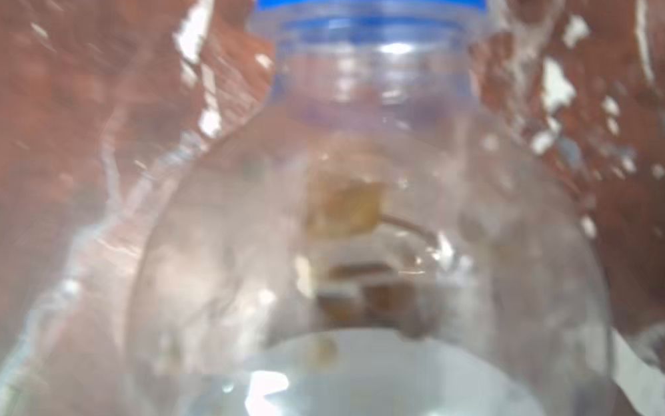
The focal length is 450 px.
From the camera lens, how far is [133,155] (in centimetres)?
11.2

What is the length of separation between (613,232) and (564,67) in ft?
0.11

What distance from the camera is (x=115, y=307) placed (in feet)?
0.39

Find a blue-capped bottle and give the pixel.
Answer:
(369, 253)

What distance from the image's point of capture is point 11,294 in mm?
124

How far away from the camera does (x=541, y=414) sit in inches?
2.67

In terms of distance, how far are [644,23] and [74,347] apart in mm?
151

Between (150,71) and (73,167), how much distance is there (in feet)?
0.10

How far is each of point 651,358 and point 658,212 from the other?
0.03 meters

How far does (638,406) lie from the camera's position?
0.10 meters

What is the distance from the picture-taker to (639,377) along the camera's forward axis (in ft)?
0.32

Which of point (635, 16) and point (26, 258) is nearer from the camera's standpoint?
point (635, 16)

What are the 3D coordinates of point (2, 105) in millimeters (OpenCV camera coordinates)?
(-83, -25, 116)

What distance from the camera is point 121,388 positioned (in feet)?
0.40

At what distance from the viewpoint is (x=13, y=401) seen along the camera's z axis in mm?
128

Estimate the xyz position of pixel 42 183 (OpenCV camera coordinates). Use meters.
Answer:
(-0.073, -0.006, 0.117)
